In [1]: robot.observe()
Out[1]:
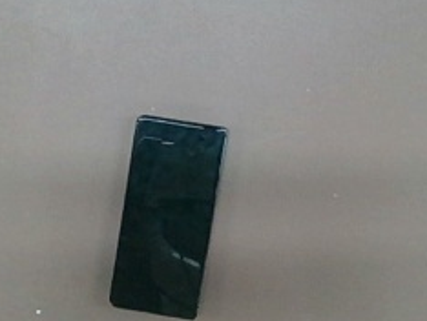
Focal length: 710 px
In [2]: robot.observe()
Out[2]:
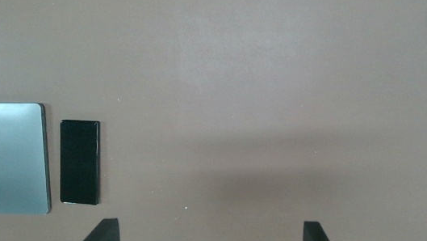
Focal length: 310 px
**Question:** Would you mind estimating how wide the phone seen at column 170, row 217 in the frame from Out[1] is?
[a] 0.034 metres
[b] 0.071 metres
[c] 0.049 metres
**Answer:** b

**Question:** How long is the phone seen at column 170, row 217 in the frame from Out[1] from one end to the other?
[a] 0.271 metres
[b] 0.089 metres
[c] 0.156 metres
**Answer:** c

